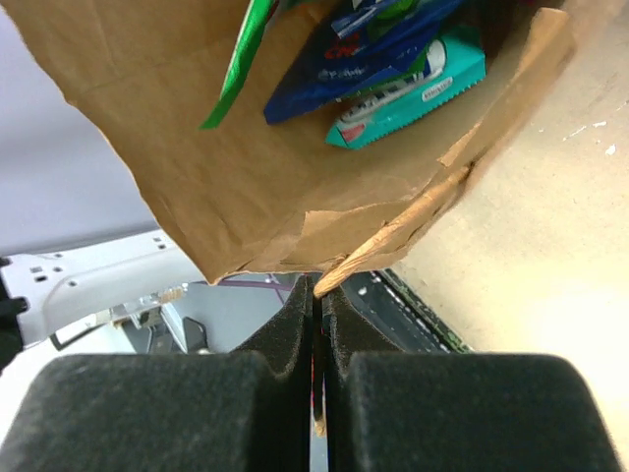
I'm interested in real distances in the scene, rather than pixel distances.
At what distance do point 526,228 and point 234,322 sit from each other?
0.55 metres

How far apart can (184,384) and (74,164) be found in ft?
2.22

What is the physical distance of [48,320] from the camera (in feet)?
1.08

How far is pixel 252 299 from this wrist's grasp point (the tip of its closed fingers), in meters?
0.55

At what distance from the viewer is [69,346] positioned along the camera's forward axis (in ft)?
6.65

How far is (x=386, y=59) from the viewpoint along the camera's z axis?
0.24m

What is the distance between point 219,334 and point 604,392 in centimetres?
65.4

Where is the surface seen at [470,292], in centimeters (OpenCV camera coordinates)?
(15.7, 5.4, 40.5)

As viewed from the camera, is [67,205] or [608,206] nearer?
[608,206]

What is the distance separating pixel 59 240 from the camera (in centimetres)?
64.9

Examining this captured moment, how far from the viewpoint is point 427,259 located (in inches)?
16.99

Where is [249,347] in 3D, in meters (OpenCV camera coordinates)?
(-0.015, 0.022, 0.080)

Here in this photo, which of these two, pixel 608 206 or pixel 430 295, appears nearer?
pixel 608 206

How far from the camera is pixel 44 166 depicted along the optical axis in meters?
0.56

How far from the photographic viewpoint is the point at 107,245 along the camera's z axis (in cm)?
37.9

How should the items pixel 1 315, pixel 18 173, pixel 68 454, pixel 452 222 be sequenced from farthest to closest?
pixel 18 173 > pixel 452 222 > pixel 1 315 > pixel 68 454

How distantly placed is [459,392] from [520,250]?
0.37 meters

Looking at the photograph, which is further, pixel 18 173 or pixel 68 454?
pixel 18 173

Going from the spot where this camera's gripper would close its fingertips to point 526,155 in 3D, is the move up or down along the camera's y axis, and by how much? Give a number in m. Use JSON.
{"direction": "up", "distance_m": 0.091}

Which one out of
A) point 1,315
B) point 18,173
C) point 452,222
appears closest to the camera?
point 1,315

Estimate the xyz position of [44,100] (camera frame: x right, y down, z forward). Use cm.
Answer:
(-36.3, -18.4, 50.0)

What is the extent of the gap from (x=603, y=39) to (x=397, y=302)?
0.31 meters

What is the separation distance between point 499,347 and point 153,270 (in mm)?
364

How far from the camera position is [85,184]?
2.031 ft

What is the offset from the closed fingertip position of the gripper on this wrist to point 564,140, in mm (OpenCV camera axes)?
(203, -100, 166)

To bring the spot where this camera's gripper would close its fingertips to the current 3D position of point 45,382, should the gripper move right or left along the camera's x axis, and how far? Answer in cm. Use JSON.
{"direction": "left", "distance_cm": 2.3}

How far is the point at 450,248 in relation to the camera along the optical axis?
1.342 ft
